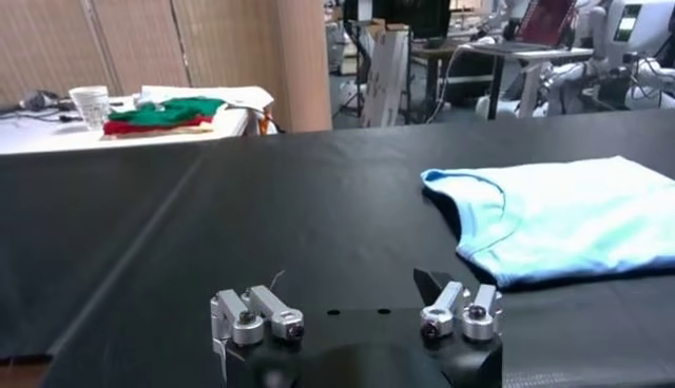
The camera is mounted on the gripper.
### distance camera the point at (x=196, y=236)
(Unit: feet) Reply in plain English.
I'd say 1.3 ft.

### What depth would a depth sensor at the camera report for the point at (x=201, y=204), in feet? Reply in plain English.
I'd say 1.6 ft.

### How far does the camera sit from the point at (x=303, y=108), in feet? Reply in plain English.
Roughly 6.0 ft from the viewpoint.

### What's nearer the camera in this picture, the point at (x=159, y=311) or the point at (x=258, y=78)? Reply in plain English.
It looks like the point at (x=159, y=311) is nearer.

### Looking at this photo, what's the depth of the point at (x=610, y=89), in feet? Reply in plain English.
Its depth is about 6.1 ft.

